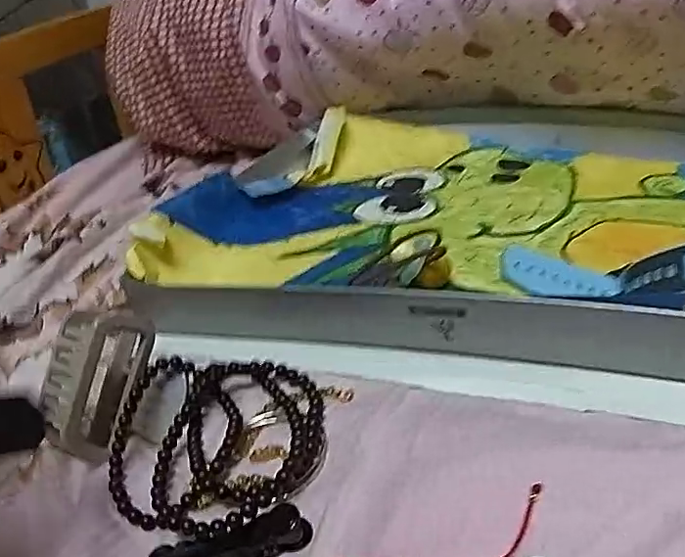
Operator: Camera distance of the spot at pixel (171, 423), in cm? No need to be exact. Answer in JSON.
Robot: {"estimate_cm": 24}
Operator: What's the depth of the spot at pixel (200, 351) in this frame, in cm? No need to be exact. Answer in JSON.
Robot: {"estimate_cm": 29}
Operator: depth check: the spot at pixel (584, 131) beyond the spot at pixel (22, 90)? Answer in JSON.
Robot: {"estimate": false}
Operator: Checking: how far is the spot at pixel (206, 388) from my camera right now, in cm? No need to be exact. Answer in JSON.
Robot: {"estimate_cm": 25}
